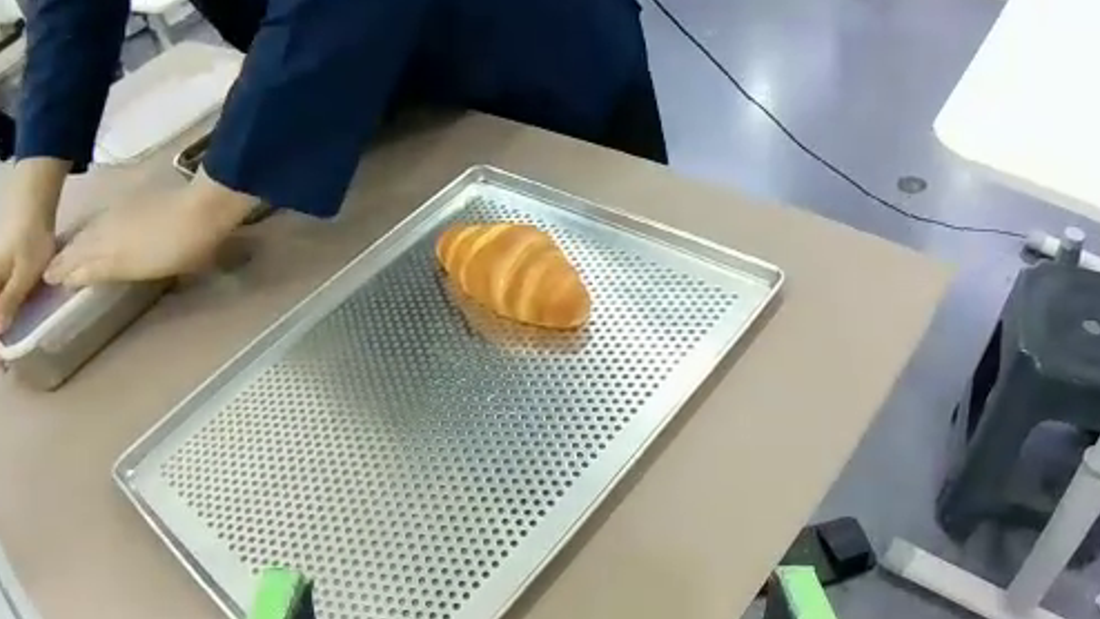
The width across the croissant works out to 0.066 m.
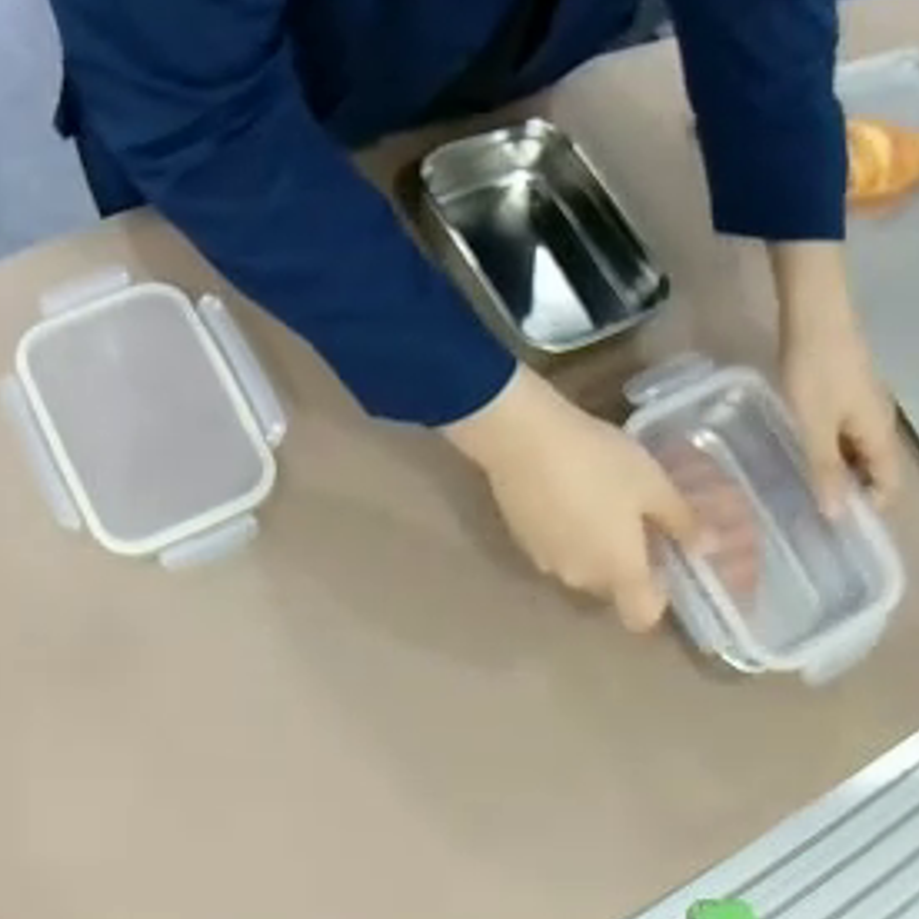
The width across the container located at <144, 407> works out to 0.167 m.
